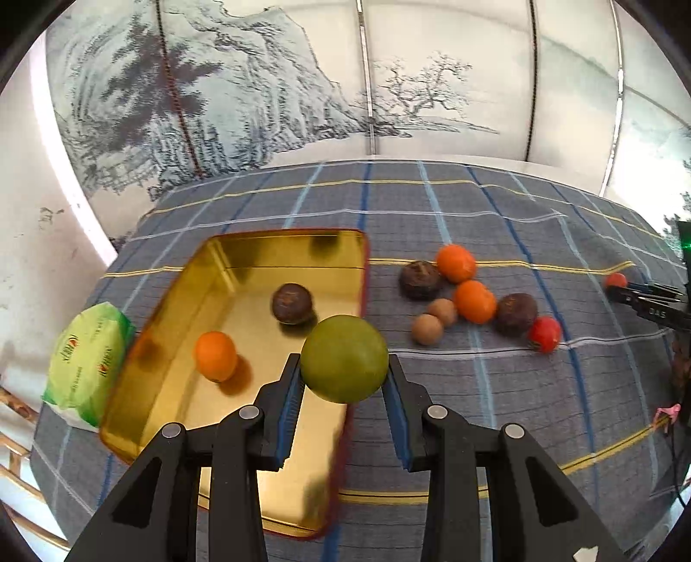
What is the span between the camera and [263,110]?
0.539m

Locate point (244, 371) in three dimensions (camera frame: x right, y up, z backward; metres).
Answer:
(-0.083, -0.064, -0.204)

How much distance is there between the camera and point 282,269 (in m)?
0.286

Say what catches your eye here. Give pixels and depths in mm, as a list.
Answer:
- green round fruit (344,358): 93 mm
- red tomato (544,333): 169 mm
- gold tin tray (182,389): 191 mm
- dark brown fruit (292,303): 219 mm

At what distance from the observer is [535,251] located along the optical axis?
271 millimetres

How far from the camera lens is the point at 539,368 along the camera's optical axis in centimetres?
17.2

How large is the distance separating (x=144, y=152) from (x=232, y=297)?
673 mm

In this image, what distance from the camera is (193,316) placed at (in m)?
0.243

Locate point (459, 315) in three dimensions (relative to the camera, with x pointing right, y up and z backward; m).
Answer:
(0.102, -0.019, -0.220)

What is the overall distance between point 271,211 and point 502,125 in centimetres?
69.8

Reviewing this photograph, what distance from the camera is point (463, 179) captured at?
0.424m

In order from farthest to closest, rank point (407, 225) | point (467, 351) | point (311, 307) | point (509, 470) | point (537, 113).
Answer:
1. point (537, 113)
2. point (407, 225)
3. point (311, 307)
4. point (467, 351)
5. point (509, 470)

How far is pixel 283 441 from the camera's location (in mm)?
67

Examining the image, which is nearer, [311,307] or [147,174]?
[311,307]

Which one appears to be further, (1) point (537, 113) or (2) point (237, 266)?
(1) point (537, 113)

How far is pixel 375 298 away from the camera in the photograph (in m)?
0.246

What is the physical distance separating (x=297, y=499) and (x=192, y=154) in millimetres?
791

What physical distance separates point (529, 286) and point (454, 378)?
0.473 ft
